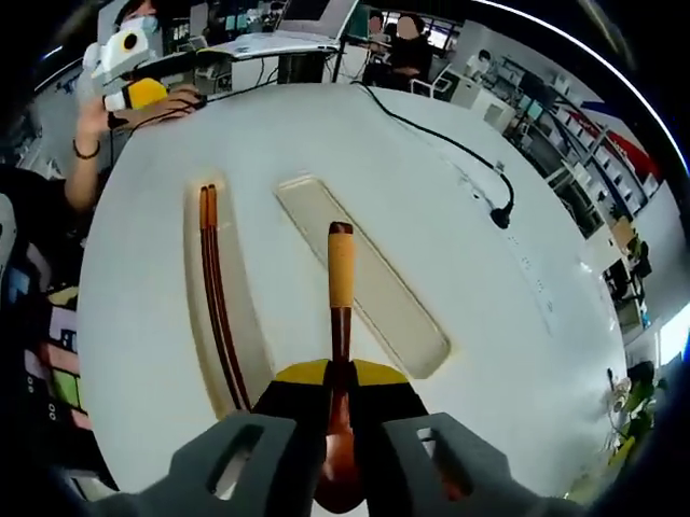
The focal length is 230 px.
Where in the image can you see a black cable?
(437, 135)

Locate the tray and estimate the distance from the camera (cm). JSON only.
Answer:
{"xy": [253, 355], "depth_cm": 15.2}

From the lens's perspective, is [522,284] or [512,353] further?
[522,284]

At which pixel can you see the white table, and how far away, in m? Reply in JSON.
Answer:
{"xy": [431, 194], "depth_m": 0.292}

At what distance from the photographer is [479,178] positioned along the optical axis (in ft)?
1.182

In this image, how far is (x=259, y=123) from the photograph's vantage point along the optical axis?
0.318 m

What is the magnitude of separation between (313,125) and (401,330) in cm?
33.6

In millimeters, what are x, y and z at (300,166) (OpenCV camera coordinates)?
(-53, -116, 270)

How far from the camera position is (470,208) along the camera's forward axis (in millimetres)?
298

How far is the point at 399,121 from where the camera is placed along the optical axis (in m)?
0.415

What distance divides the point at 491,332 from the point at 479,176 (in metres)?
0.311

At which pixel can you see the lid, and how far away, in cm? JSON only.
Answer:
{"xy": [394, 307], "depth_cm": 19.5}

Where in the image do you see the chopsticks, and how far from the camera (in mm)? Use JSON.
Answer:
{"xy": [216, 280], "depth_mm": 173}

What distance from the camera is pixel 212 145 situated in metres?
0.270

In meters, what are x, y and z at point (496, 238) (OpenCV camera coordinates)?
(0.226, -0.028, 0.278)

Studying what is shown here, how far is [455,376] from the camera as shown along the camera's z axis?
0.169 m

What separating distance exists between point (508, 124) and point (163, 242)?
4.302 m

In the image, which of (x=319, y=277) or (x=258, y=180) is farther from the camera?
(x=258, y=180)

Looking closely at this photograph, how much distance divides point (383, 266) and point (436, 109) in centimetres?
62.9

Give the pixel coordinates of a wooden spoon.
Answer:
(341, 291)

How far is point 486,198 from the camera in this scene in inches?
12.89

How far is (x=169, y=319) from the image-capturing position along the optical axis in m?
0.149

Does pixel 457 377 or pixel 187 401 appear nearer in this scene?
pixel 187 401
